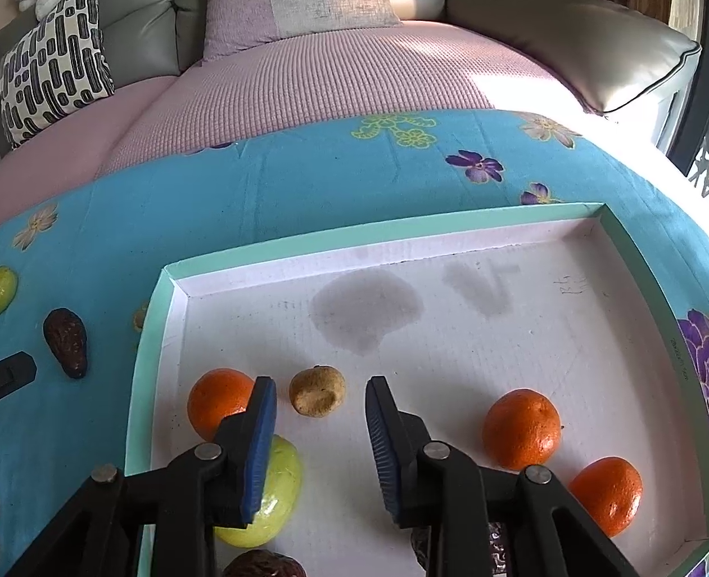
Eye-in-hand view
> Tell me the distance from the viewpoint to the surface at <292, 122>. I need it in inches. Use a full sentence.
In this image, the depth of the surface at <292, 122> is roughly 13.7 in.
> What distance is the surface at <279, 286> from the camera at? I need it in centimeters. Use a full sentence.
The surface at <279, 286> appears at a camera distance of 19.8 cm.
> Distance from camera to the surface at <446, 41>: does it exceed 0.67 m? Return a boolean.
False
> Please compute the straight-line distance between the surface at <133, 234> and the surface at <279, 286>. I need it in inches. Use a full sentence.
The actual distance between the surface at <133, 234> and the surface at <279, 286> is close to 6.2 in.
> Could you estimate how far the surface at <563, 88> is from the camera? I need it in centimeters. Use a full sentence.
Seen from the camera, the surface at <563, 88> lies at a depth of 37.9 cm.
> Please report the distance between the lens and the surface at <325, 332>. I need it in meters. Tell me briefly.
The surface at <325, 332> is at a depth of 0.180 m.
